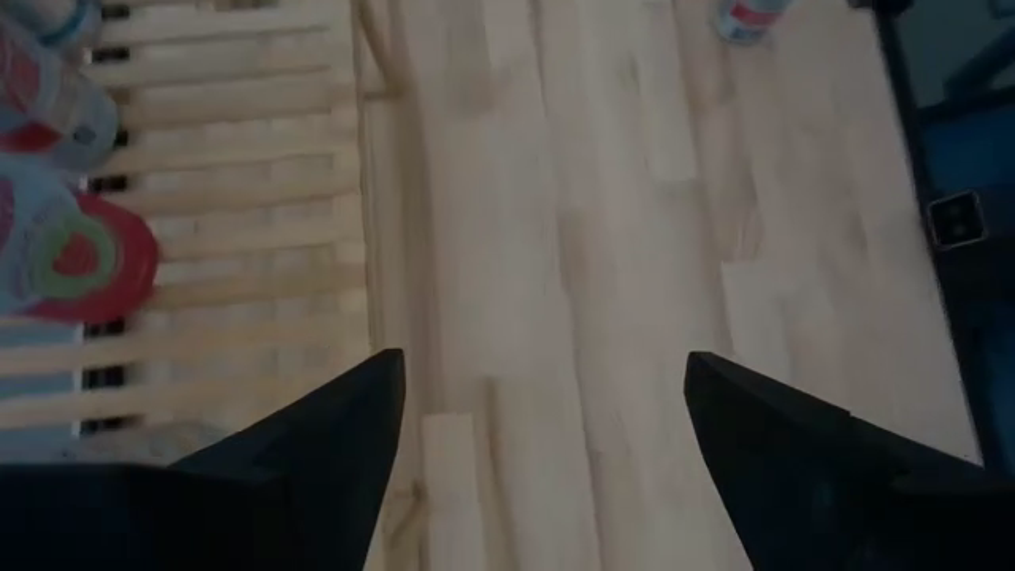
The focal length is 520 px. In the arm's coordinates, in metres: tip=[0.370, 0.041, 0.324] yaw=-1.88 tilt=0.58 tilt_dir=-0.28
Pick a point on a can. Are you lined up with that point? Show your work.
Can: pixel (57, 110)
Going straight down, the gripper lands at: (533, 403)
Offset right in the image ≈ -0.234 m
Offset up in the image ≈ 0.137 m
Image right, in the arm's axes = (cos(yaw), sin(yaw)) = (cos(-1.88), sin(-1.88)) = (-0.304, -0.953)
Image up, in the arm's axes = (-sin(yaw), cos(yaw)) = (0.953, -0.304)
Move = offset right * image right + offset up * image up = -0.234 * (-0.304, -0.953) + 0.137 * (0.953, -0.304) = (0.202, 0.181) m
Target = tip + move = (0.370, 0.041) + (0.202, 0.181) = (0.572, 0.222) m
Distance to move = sqrt(0.202^2 + 0.181^2) = 0.271 m
Lined up (within 0.02 m)? 0.271 >= 0.02, so no
